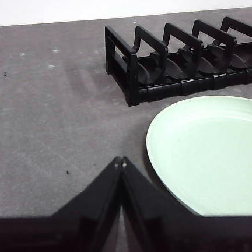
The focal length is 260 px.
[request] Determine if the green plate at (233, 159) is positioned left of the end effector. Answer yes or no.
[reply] No.
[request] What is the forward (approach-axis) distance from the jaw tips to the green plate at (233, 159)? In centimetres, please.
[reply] Approximately 13.1cm.
